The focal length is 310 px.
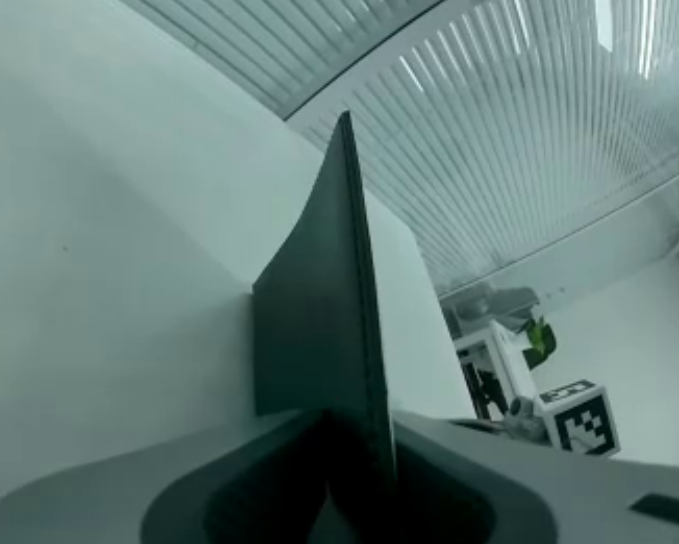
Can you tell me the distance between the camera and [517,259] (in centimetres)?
135.2

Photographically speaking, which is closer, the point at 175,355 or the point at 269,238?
the point at 175,355

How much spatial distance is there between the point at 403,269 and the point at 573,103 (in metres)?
0.547

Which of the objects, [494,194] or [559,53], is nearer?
[559,53]

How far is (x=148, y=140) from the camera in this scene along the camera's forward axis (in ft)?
0.737

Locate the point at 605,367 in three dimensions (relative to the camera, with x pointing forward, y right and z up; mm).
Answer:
(2770, 2895, -1069)

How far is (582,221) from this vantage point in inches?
45.08

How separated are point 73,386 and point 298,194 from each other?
31.7 centimetres

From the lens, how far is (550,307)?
277.3cm

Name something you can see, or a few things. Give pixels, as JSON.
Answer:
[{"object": "dark cover", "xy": [313, 313]}]

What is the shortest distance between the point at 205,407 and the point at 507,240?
121.1 centimetres

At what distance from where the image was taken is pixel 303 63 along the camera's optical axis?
383 millimetres

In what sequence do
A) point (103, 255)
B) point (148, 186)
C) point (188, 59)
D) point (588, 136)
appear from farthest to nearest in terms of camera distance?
point (588, 136) > point (188, 59) > point (148, 186) > point (103, 255)

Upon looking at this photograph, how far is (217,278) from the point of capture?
0.778 ft

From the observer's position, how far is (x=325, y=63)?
1.288ft

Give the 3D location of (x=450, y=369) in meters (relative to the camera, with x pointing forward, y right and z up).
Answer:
(0.615, 0.229, -0.203)

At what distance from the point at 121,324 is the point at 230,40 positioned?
361mm

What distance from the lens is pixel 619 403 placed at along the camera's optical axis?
8.609 ft
